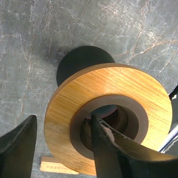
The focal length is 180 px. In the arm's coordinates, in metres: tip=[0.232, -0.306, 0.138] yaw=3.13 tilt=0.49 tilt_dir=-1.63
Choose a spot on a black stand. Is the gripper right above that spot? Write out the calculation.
Black stand: at (81, 59)
Spot straight below the gripper: (63, 117)
Gap right in the picture ≈ 0.027 m
Gap up in the picture ≈ 0.031 m
Picture right, in the arm's axes = (cos(yaw), sin(yaw)) = (cos(3.13), sin(3.13)) = (-1.000, 0.012)
Picture up, in the arm's axes = (-sin(yaw), cos(yaw)) = (-0.012, -1.000)
Move = gap right * picture right + gap up * picture up = 0.027 * (-1.000, 0.012) + 0.031 * (-0.012, -1.000) = (-0.027, -0.031) m
Target = tip + move = (0.232, -0.306) + (-0.027, -0.031) = (0.205, -0.337) m
Distance to move = sqrt((-0.027)^2 + (-0.031)^2) = 0.041 m
Lined up (within 0.02 m)? 0.041 >= 0.02, so no
